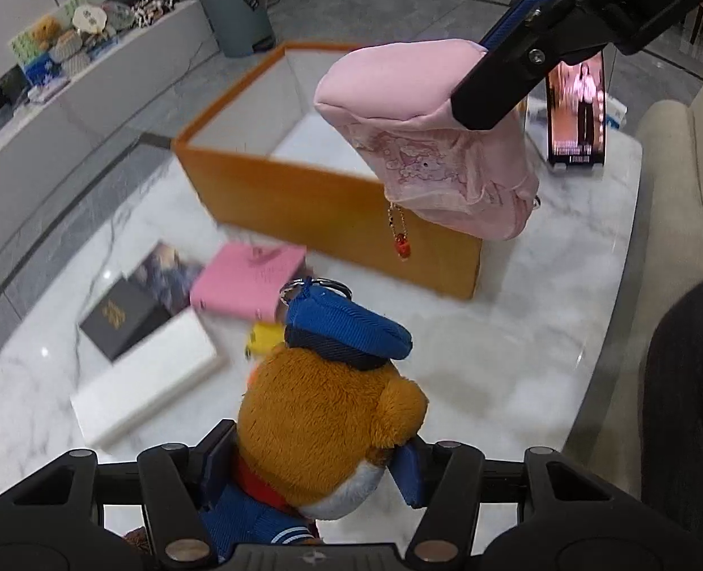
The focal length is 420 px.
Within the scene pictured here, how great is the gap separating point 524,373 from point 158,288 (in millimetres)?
332

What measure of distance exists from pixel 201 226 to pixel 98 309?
0.142 metres

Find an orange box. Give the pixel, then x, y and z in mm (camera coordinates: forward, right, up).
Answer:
(339, 197), at (306, -8, 64)

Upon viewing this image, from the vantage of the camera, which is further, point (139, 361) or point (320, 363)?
point (139, 361)

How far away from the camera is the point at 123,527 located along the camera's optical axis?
269 millimetres

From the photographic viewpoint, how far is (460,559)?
2.20 inches

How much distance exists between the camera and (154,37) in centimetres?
139.6

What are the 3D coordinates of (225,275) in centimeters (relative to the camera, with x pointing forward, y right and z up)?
(36.8, -11.2, 1.0)

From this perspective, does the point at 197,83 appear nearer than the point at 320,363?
No

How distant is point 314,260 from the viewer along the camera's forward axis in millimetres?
379

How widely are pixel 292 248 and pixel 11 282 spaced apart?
4.069 feet

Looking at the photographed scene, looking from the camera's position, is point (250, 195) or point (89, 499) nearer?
point (89, 499)

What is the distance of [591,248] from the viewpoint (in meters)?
0.337

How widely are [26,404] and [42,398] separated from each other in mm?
28

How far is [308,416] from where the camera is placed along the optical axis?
0.112 metres

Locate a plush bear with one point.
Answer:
(329, 407)

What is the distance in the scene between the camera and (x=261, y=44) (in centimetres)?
160.6

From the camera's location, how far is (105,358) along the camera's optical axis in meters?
0.370

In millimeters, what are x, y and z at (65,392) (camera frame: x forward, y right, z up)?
(354, -292, -104)
